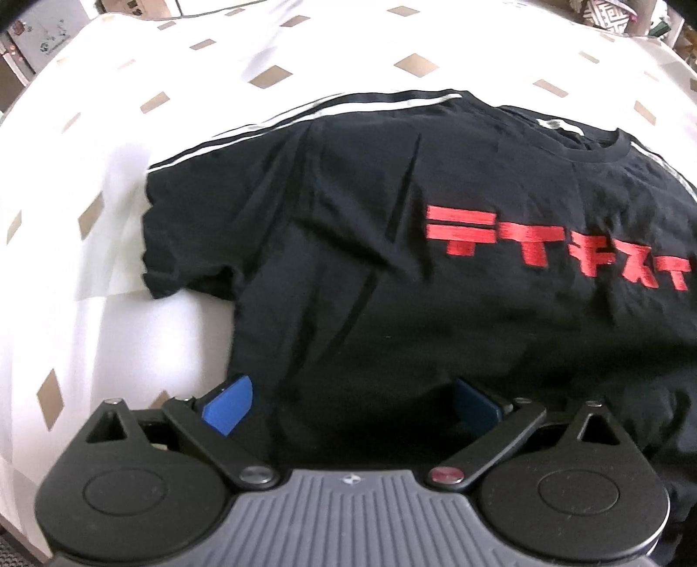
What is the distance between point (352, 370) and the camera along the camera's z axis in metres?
0.146

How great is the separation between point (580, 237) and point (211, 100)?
0.368m

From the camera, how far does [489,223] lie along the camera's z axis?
0.163m

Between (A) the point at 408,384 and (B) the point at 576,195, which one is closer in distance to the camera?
(A) the point at 408,384

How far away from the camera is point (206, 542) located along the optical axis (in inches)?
1.56

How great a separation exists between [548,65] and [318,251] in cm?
41.9

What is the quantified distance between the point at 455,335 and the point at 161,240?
17.8cm

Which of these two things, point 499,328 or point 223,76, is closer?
point 499,328

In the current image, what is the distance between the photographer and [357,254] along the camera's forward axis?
0.537 feet

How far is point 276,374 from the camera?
0.149 metres

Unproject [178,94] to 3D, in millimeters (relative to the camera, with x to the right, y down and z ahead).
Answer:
(-214, -262, 301)

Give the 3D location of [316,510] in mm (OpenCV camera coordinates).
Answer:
(-6, 38, 51)

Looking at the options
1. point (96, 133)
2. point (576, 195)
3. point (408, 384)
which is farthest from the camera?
point (96, 133)

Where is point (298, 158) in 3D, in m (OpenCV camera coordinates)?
(-0.032, -0.089, 0.182)

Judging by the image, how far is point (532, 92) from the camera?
0.253m

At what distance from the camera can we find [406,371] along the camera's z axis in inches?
5.69

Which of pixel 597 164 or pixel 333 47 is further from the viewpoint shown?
pixel 333 47

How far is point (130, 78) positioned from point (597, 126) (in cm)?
64.8

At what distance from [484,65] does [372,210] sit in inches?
10.96

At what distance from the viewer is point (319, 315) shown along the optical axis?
15.6 cm

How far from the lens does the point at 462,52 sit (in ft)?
0.915

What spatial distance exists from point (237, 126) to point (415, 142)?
6.69 inches

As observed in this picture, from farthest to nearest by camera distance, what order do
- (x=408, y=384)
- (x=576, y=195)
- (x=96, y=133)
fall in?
1. (x=96, y=133)
2. (x=576, y=195)
3. (x=408, y=384)
